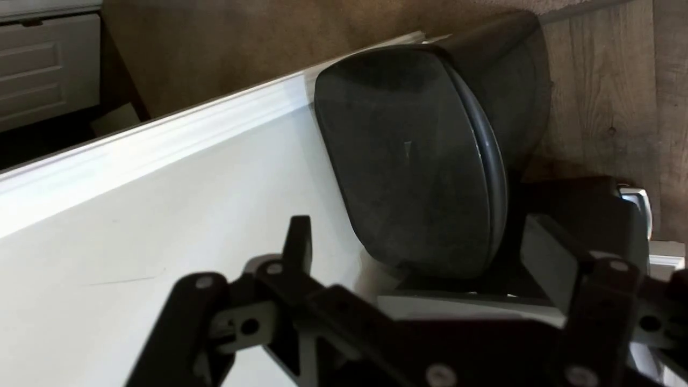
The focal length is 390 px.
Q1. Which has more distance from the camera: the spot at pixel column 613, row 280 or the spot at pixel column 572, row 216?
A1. The spot at pixel column 572, row 216

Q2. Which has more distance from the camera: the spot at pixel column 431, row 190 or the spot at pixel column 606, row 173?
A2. The spot at pixel column 606, row 173

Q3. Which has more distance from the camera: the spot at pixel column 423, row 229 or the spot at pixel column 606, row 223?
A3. The spot at pixel column 606, row 223

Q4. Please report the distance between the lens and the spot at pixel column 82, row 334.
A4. Approx. 19.8 inches

